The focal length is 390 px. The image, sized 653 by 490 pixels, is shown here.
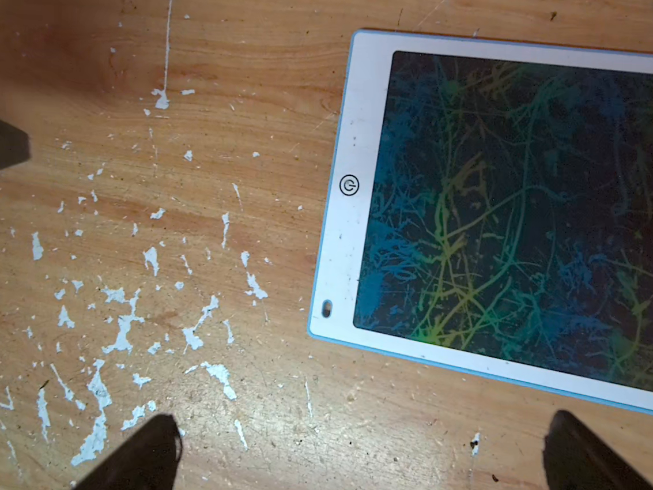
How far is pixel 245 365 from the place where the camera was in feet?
0.885

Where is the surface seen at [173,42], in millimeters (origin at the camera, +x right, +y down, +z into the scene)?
(-110, -139, 287)

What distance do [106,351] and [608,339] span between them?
32.7cm

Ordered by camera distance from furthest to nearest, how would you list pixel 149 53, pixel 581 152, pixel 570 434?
pixel 149 53 → pixel 581 152 → pixel 570 434

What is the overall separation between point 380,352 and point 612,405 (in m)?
0.134

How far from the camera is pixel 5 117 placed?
324mm

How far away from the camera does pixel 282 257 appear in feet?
0.863

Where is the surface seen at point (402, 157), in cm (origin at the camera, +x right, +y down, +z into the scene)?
(4.9, -5.2, 23.9)

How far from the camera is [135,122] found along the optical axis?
0.965ft

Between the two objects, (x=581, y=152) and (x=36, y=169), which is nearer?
(x=581, y=152)

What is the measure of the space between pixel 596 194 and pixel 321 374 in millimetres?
195

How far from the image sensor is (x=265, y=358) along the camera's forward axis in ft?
0.872

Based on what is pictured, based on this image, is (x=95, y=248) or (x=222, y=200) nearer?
(x=222, y=200)

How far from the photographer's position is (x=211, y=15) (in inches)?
10.99

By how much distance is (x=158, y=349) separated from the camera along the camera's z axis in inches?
11.30

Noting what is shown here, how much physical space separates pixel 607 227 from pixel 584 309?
4.6 centimetres

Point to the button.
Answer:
(348, 185)

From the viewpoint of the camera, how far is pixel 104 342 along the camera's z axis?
0.299m
